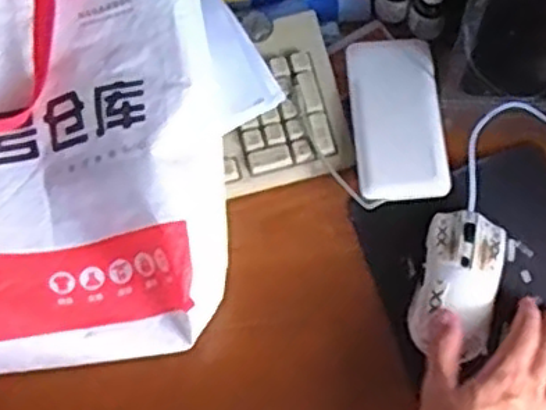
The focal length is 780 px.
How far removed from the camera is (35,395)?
2.105ft

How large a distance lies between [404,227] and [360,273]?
53 mm

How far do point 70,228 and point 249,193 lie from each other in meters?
0.148

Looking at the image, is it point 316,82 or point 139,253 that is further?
point 316,82

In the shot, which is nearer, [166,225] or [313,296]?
[166,225]

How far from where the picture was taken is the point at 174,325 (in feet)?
1.916

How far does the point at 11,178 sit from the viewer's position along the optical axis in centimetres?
62.0

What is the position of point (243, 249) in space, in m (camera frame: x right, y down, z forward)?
(-0.024, 0.037, 0.657)

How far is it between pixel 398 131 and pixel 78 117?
0.843ft

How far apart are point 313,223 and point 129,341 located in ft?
0.591

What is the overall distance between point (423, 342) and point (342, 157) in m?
0.172

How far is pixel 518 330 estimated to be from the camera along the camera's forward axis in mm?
566

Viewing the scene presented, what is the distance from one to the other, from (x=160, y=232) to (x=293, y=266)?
5.10 inches

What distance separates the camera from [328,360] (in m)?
0.626

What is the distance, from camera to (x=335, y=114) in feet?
2.203

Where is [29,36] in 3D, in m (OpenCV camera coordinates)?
(-0.195, -0.136, 0.631)

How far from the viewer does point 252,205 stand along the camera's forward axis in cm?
66.1

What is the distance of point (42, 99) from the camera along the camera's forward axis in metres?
0.619

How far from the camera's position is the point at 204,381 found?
63.5 centimetres

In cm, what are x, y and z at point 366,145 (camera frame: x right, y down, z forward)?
(7.8, -5.0, 63.9)

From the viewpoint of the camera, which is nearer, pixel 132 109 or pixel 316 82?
pixel 132 109
